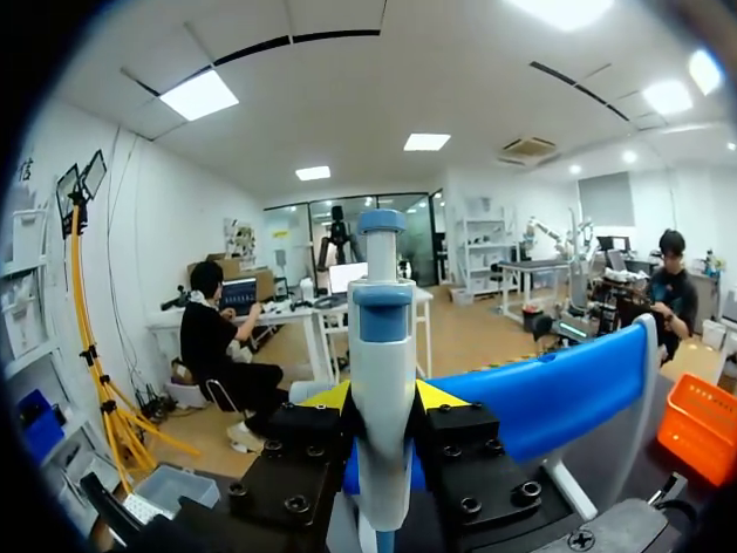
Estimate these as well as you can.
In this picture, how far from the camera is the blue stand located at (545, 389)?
4.3 in
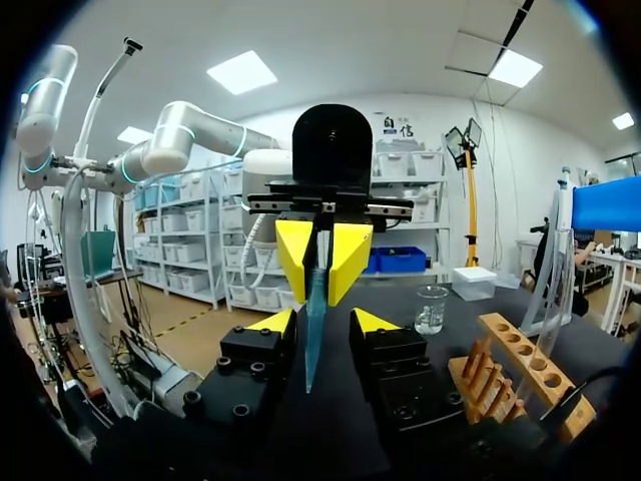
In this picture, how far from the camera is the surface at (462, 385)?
6.7 in
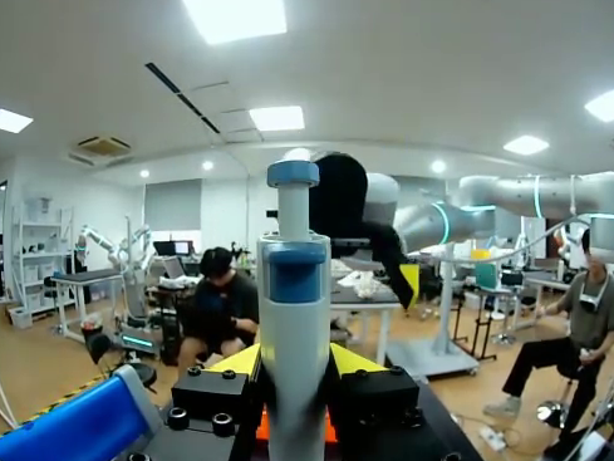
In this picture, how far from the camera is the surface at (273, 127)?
127.3 in
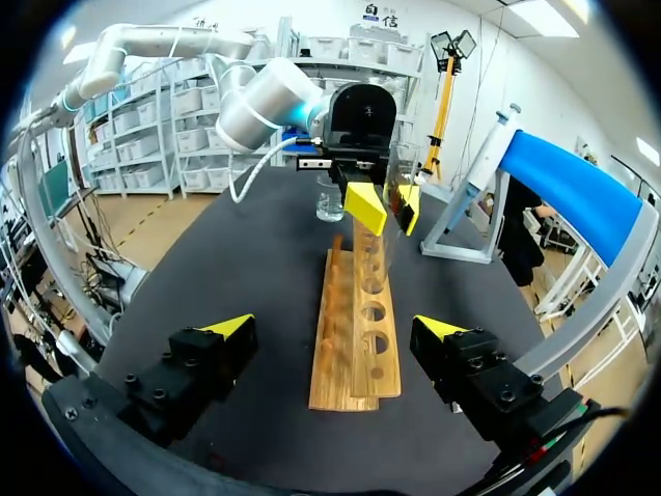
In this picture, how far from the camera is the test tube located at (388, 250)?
6.9 in
